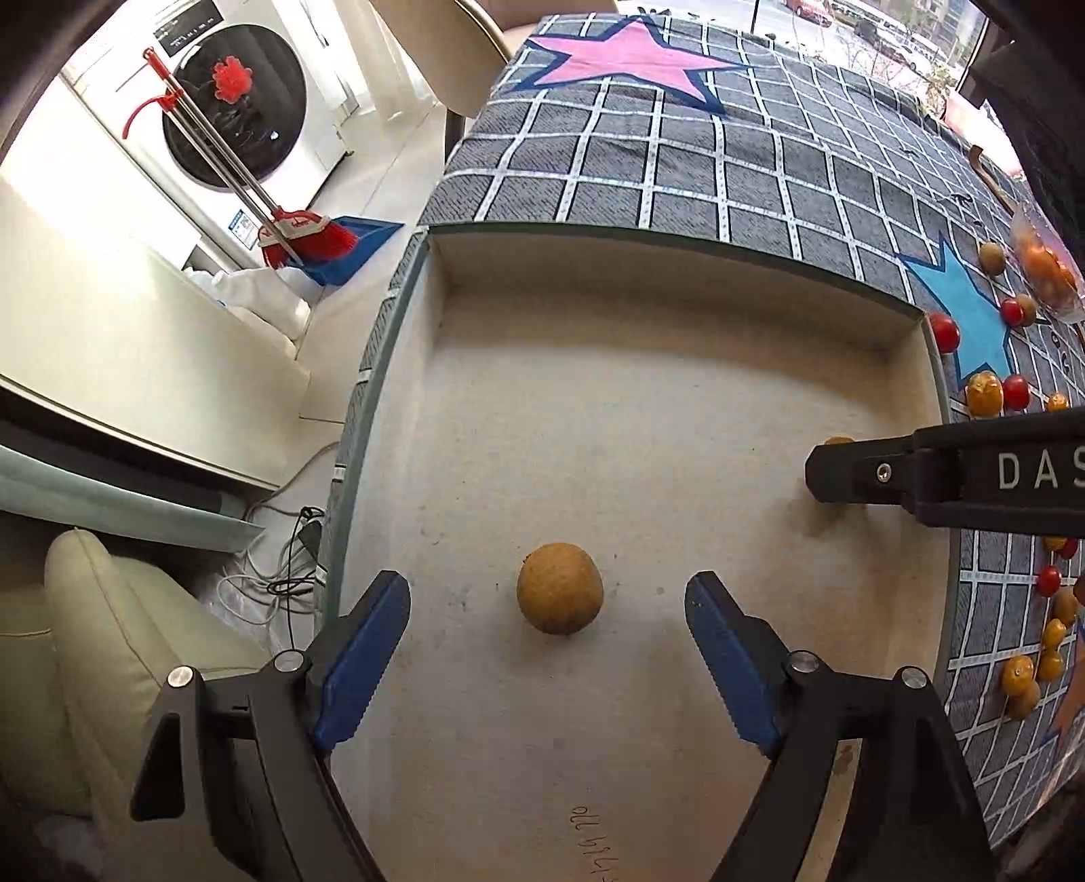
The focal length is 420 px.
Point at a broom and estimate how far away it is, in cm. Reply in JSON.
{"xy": [306, 235], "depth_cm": 69.0}
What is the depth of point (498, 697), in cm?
12.6
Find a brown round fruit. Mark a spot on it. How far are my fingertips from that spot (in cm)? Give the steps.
Where the fingertips would meet: pixel (545, 571), depth ≈ 13.1 cm
Brown round fruit: pixel (560, 589), depth ≈ 11.1 cm
Ahead = object depth - fingertip depth = 11.1 - 13.1 = -2.0 cm
Right of the fingertips ≈ 0.4 cm
Down from the fingertips ≈ 0.0 cm
Distance = √(ahead² + right² + down²) = √((-2.0)² + 0.4² + 0.0²) = 2.0 cm
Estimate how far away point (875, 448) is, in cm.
10.1
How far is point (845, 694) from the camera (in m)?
0.057
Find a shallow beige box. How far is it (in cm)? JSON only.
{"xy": [611, 380], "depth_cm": 15.0}
